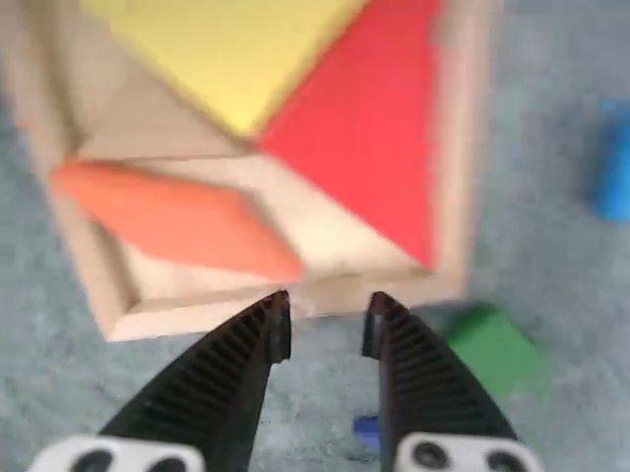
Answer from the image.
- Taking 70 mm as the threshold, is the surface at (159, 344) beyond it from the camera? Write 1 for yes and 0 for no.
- 1
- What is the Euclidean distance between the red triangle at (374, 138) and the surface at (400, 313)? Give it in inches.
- 1.9 in
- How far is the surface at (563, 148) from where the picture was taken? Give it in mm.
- 136 mm
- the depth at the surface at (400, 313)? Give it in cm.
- 11.5 cm
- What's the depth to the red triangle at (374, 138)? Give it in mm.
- 123 mm
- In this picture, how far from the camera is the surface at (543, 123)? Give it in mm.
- 132 mm
